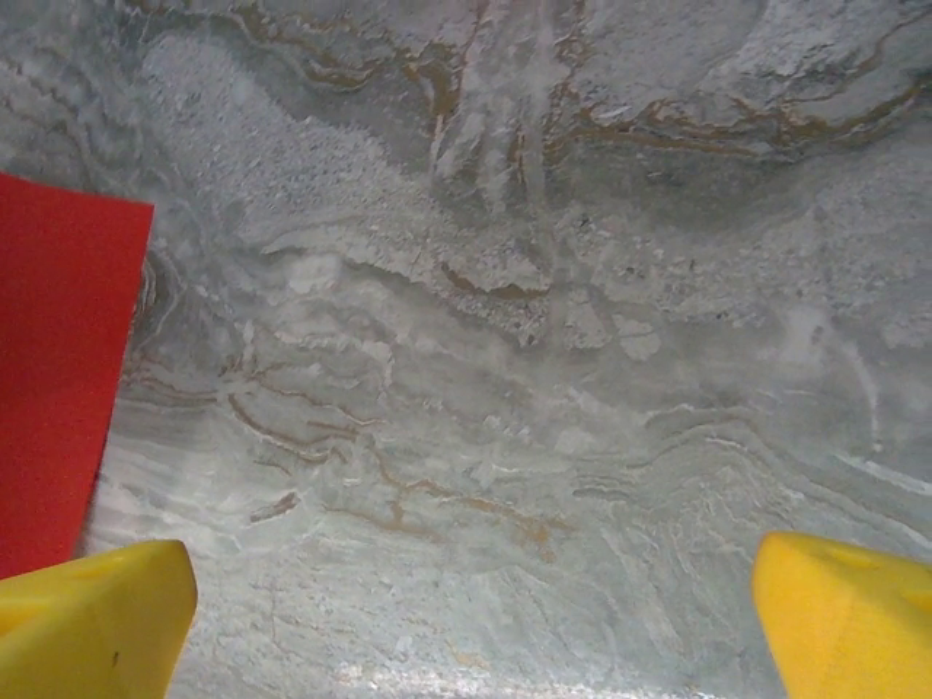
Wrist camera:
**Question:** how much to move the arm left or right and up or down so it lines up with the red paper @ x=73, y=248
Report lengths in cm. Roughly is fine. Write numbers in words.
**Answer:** nineteen centimetres left; zero centimetres up

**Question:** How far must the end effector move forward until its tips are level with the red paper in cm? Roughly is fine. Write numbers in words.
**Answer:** twenty centimetres

